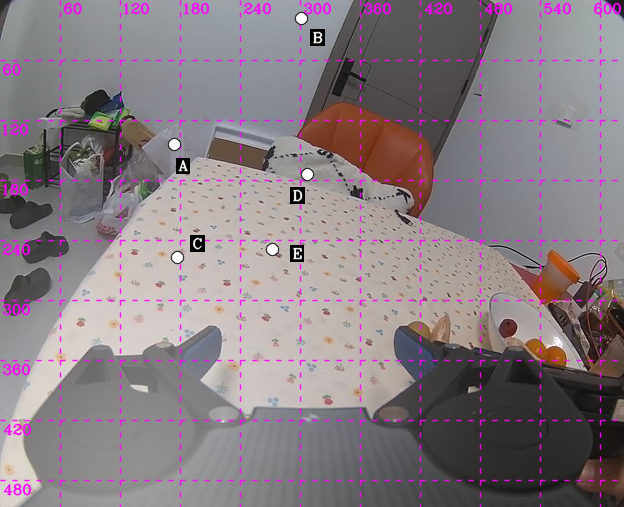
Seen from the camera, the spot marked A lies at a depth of 49.5 in.
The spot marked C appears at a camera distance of 9.2 in.
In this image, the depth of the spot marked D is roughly 31.8 in.
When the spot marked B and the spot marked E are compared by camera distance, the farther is the spot marked B.
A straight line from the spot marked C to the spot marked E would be 3.9 in long.
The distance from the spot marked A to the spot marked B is 37.4 in.
